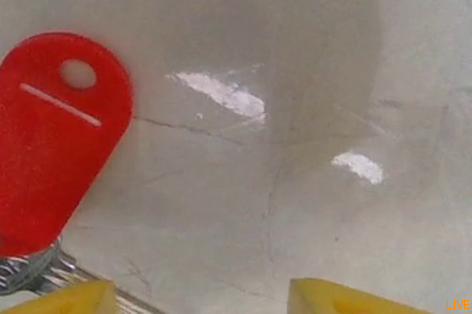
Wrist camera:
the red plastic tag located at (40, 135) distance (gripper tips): 3.9 cm
